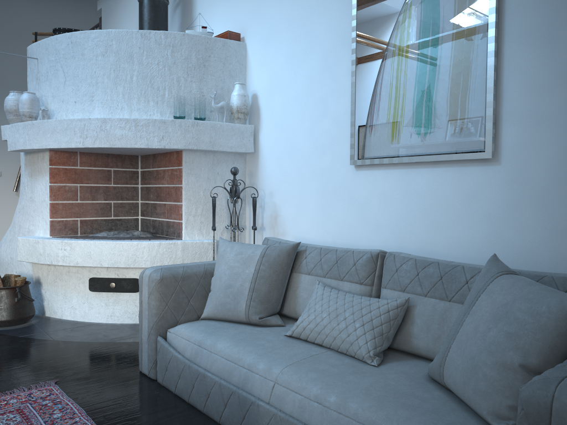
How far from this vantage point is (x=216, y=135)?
152 inches

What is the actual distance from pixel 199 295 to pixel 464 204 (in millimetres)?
1556

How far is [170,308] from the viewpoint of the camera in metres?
2.70

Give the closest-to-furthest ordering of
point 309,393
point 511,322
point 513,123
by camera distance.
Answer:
1. point 511,322
2. point 309,393
3. point 513,123

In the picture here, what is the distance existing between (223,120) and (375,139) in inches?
55.5

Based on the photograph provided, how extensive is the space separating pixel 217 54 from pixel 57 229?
76.9 inches

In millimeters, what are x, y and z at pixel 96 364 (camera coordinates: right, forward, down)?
(-1124, 2945, 911)

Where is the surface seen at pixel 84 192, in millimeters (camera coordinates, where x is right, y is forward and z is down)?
(-1694, 4178, -172)

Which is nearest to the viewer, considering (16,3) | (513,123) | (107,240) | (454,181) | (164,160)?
(513,123)

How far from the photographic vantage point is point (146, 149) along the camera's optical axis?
3.81 meters

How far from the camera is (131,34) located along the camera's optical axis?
3.83 metres

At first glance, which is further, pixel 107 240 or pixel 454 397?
pixel 107 240

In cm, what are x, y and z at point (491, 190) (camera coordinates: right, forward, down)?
(107, 254, -11)

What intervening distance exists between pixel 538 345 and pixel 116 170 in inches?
147

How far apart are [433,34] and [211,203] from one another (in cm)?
213

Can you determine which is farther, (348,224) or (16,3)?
(16,3)

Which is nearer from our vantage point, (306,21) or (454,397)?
(454,397)

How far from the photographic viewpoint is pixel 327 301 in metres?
2.28

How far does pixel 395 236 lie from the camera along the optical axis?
301 centimetres

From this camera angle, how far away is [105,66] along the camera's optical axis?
3.85 meters

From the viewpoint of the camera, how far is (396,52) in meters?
2.94

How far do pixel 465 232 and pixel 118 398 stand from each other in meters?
2.00

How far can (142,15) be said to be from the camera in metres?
4.57
